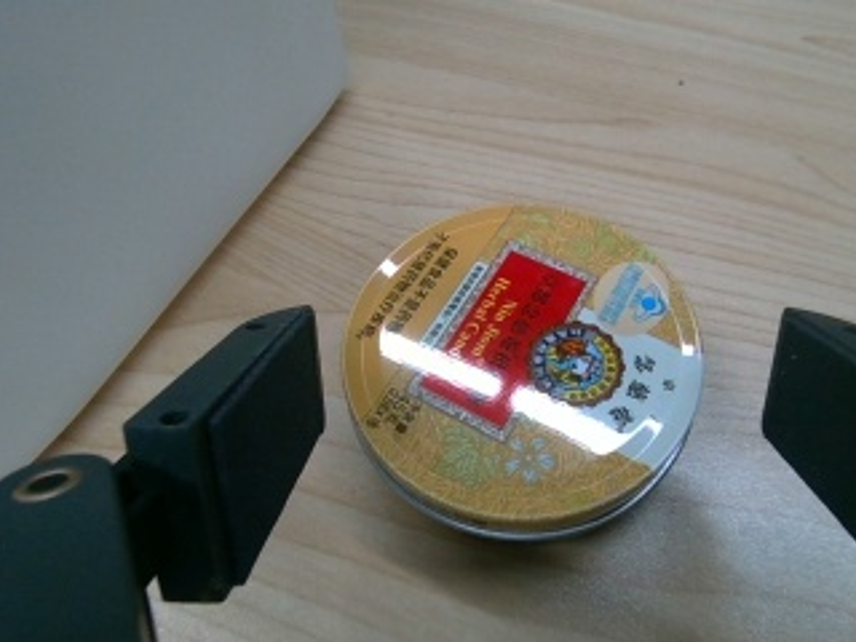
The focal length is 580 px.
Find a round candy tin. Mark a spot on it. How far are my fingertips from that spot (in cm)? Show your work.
Where the fingertips would meet: at (542, 354), depth ≈ 11.2 cm
Round candy tin: at (522, 351), depth ≈ 11.1 cm
Forward = object depth - fingertip depth = 11.1 - 11.2 = -0.1 cm
Right of the fingertips ≈ -0.4 cm
Down from the fingertips ≈ -0.1 cm
Distance = √(forward² + right² + down²) = √((-0.1)² + (-0.4)² + (-0.1)²) = 0.4 cm
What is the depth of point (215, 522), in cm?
6.5
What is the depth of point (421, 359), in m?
0.11
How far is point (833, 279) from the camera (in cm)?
14.7
